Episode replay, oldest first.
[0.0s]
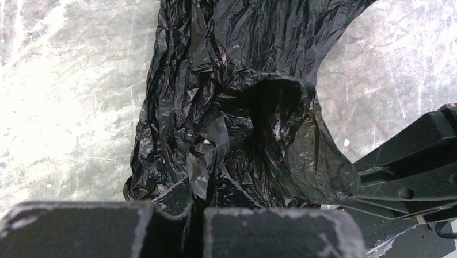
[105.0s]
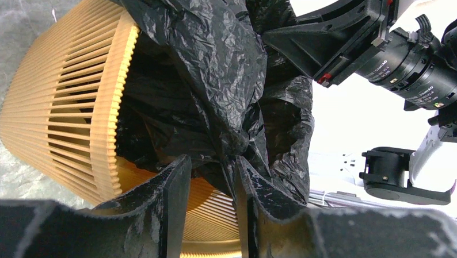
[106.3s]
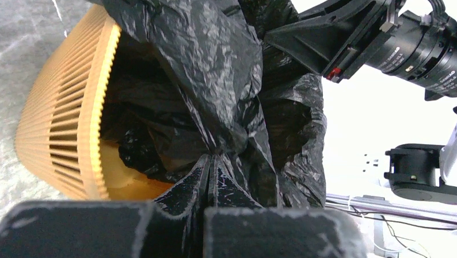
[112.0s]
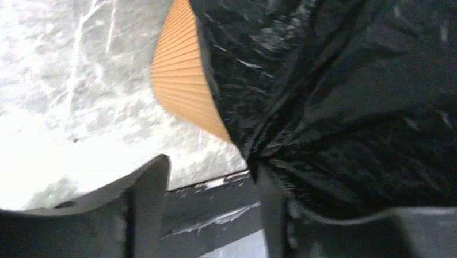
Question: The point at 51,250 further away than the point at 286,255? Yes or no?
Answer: No

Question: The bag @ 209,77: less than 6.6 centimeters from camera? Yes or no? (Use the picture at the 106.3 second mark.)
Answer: No

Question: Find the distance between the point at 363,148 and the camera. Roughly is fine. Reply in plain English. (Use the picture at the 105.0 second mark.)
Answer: That's 78 centimeters.

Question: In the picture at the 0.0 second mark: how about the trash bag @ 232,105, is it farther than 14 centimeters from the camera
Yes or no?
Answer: Yes

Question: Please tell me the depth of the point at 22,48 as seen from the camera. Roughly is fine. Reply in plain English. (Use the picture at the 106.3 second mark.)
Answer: Close to 32 centimeters.

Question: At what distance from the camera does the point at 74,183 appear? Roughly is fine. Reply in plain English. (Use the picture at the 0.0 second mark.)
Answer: 21 centimeters from the camera.

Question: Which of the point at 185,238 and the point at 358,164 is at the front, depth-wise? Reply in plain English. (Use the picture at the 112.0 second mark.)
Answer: The point at 358,164 is closer to the camera.

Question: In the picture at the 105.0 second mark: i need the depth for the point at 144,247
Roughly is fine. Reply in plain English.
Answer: Roughly 6 centimeters from the viewpoint.

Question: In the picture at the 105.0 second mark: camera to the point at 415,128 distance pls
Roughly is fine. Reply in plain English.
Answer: Approximately 69 centimeters.

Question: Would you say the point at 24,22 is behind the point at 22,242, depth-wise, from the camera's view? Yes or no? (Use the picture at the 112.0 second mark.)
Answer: Yes

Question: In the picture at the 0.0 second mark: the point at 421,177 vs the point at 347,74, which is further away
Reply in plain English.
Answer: That would be the point at 347,74.

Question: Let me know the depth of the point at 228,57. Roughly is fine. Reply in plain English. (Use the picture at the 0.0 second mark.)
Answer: I'd estimate 19 centimeters.

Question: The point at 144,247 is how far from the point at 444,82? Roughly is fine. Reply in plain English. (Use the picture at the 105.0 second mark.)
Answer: 31 centimeters or so.

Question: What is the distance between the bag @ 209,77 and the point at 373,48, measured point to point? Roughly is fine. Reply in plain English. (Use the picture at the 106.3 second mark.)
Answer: Just about 18 centimeters.

